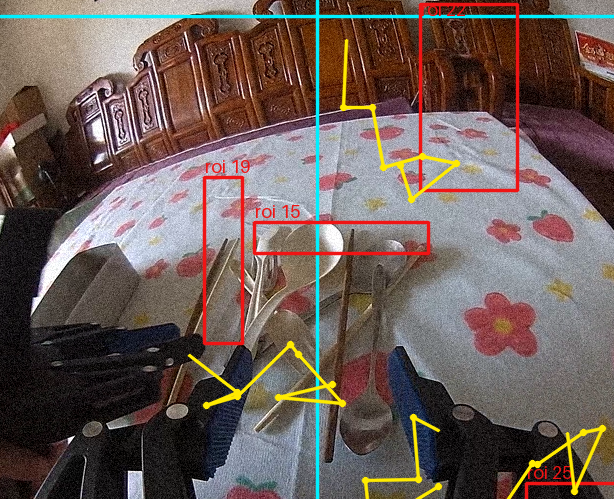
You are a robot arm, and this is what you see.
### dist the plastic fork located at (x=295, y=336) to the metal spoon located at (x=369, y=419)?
approximately 2.9 inches

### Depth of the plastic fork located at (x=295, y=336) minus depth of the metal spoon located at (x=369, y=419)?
approximately 2.0 inches

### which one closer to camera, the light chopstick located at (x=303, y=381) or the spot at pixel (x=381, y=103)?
the light chopstick located at (x=303, y=381)

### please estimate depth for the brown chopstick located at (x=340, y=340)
approximately 7.5 inches

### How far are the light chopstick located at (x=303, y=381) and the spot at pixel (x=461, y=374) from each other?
approximately 3.9 inches

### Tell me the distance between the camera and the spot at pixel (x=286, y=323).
approximately 7.8 inches

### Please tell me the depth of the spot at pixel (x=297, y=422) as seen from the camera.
approximately 6.3 inches

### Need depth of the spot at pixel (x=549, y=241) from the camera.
approximately 8.5 inches

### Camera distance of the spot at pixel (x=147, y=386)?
approximately 4.6 inches

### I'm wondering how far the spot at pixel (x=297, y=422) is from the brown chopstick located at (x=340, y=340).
approximately 2.4 inches

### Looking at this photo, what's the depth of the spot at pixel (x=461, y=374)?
approximately 6.1 inches

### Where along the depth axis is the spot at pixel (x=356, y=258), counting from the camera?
approximately 10.3 inches

